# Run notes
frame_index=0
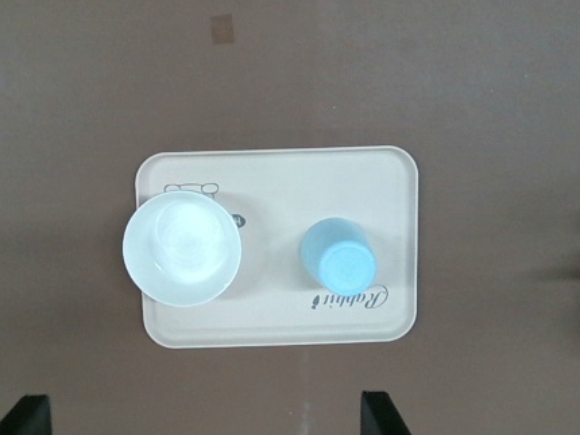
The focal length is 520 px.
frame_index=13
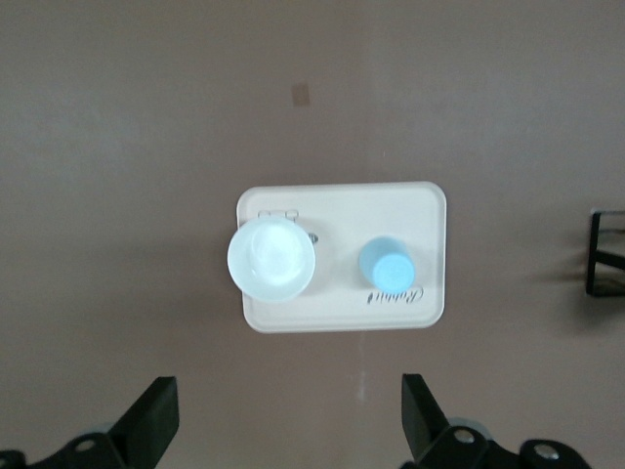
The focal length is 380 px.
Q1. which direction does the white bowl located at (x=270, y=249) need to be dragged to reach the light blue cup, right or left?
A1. right

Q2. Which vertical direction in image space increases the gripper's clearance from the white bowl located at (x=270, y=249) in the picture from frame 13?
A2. down

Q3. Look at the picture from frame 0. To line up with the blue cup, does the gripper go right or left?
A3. right

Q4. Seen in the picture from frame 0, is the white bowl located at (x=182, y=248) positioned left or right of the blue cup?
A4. left

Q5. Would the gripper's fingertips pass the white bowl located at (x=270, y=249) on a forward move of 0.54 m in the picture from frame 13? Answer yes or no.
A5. Yes

